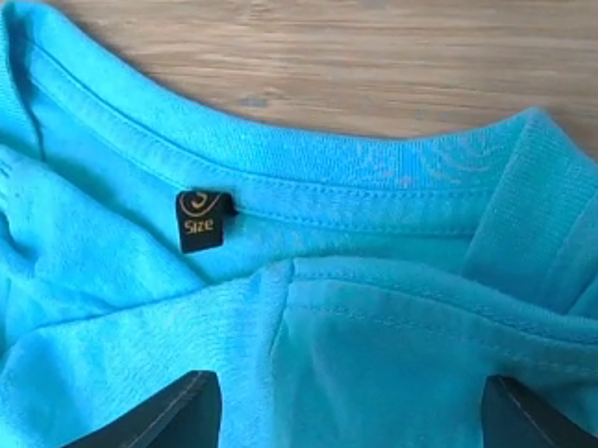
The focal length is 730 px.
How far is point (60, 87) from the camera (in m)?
0.206
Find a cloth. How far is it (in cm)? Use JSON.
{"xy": [384, 276], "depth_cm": 15.0}
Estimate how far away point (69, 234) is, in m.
0.198
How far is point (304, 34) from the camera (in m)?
0.176
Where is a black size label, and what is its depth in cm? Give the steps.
Location: (202, 211)
Opposite edges: (206, 191), (206, 248)
Apparent size = 248 - 191 = 57 px
Actual size ≈ 1.4 cm
Distance from the camera = focal length * actual size / apparent size = 730 * 1.4 / 57 = 17.9 cm
